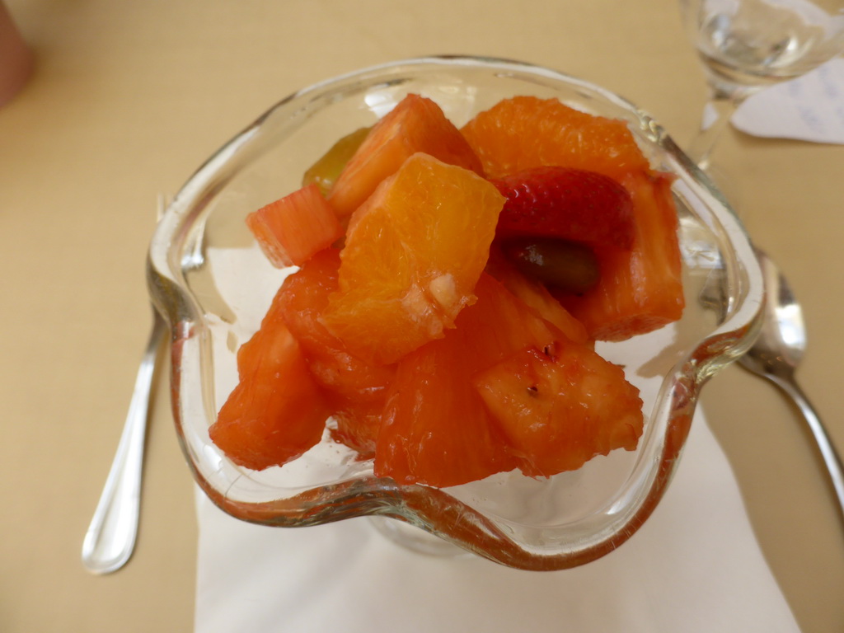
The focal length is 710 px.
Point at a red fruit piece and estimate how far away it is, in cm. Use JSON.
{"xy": [449, 397], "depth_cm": 13.4}
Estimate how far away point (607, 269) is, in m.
0.163
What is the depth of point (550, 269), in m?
0.154
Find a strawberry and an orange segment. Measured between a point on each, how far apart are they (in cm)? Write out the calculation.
Strawberry: pixel (565, 208), depth ≈ 14.9 cm
Orange segment: pixel (413, 258), depth ≈ 13.5 cm
Offset in the image plane ≈ 3.4 cm
Depth offset = 14.9 - 13.5 = 1.4 cm
Total distance = √(offset in the image plane² + depth offset²) = √(3.4² + 1.4²) = 3.7 cm
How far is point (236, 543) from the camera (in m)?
0.185
